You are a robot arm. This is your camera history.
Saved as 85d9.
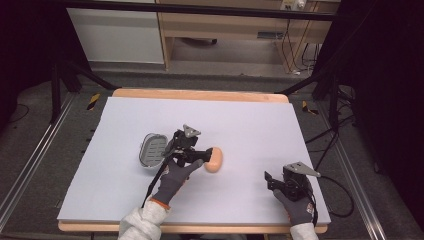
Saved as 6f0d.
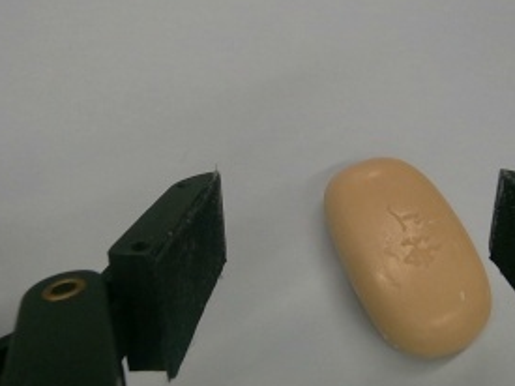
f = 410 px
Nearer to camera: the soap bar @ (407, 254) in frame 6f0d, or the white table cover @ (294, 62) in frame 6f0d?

the soap bar

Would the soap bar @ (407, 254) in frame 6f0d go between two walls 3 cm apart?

no

